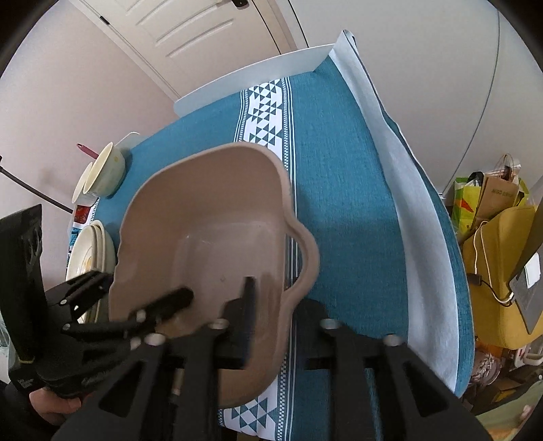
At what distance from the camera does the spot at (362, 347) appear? 6.4 centimeters
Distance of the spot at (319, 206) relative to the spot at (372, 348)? 10.8 centimeters
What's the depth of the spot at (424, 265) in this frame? 9.7 centimeters
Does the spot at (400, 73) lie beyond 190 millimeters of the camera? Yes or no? yes
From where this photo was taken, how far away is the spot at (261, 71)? 21.7 centimeters
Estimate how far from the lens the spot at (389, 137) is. 11.0 centimeters
